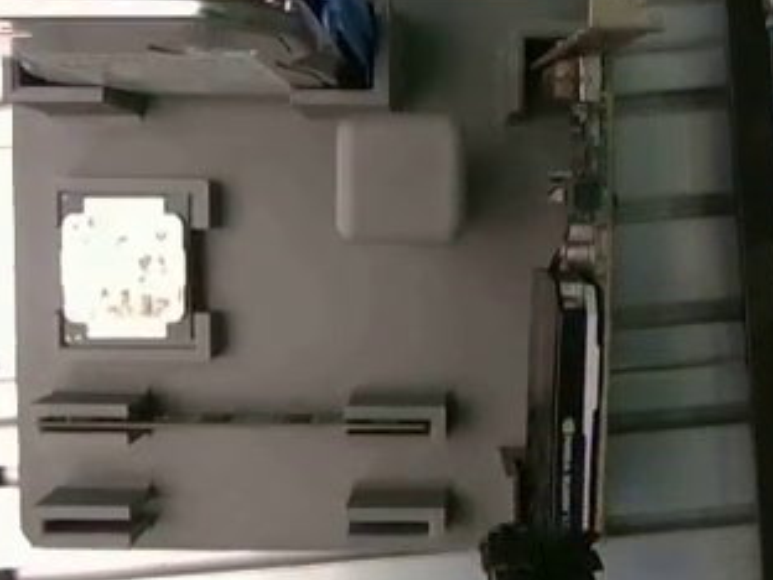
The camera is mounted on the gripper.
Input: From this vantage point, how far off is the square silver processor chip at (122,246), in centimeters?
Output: 34.3 centimeters
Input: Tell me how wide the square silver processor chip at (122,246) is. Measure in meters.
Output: 0.045 meters
